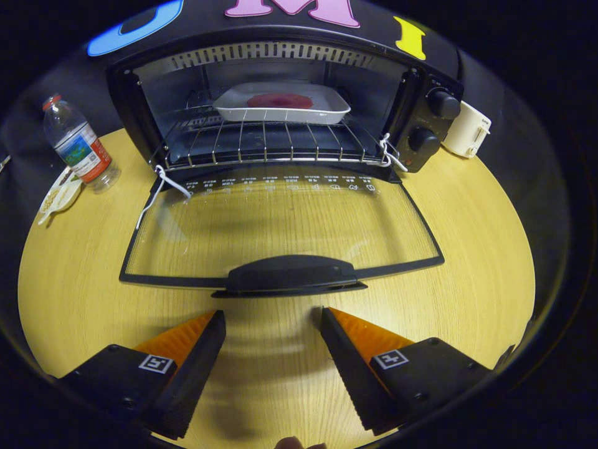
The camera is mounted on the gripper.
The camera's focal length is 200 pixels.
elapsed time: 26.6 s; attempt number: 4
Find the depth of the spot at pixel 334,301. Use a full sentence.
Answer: From the lens, the spot at pixel 334,301 is about 16.0 centimetres away.
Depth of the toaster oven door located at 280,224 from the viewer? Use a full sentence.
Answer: The z-distance from the camera to the toaster oven door located at 280,224 is 19.3 centimetres.
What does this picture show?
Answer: It shows a robot-style gripper in front of an open toaster oven on a wooden table.
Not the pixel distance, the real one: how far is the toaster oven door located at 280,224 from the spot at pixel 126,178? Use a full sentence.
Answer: The toaster oven door located at 280,224 and the spot at pixel 126,178 sit about 25.3 centimetres from each other.
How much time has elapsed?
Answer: The elapsed time is 26.6 s.
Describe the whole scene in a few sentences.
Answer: A black toaster oven stands on a round, light wood table with its glass door folded down, and a white dish holding something flat and red is inside. A clear plastic bottle with a red cap is on the left, and a white mug is on the right. Two black and orange gripper fingers reach in from the bottom, and colourful letters are visible at the top.
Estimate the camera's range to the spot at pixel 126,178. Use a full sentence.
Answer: The camera is separated from the spot at pixel 126,178 by 21.8 centimetres.
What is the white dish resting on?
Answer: It is resting on the wire rack inside the toaster oven.
